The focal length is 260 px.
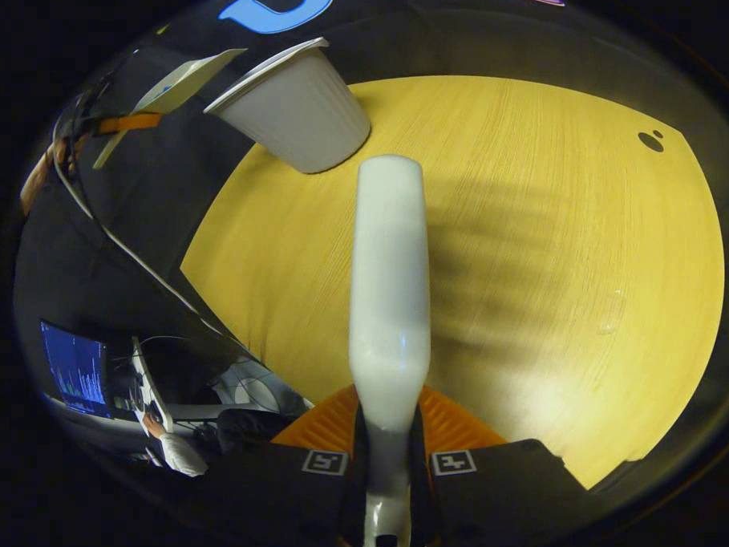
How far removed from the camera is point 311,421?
0.093m

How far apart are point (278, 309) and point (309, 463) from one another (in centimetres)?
28.7

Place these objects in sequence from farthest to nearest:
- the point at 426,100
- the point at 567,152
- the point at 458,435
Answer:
the point at 426,100, the point at 567,152, the point at 458,435

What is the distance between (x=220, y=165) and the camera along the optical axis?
1.798ft

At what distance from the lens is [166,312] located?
1.767ft

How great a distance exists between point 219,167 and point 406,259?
67.9 cm

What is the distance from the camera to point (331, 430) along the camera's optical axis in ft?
0.286

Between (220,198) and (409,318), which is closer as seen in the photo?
(409,318)

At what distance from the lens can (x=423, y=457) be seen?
6.8cm

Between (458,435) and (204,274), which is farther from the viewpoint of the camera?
(204,274)

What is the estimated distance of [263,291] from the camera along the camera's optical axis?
35.3 cm

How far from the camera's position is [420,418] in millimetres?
95

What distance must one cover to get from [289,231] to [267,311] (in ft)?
0.443

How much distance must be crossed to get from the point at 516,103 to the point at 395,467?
1.636 feet

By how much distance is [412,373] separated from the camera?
94mm

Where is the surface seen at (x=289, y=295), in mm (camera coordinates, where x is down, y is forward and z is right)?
(33, 328, -100)

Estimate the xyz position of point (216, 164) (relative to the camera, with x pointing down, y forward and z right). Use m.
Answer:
(-0.322, 0.536, -0.398)
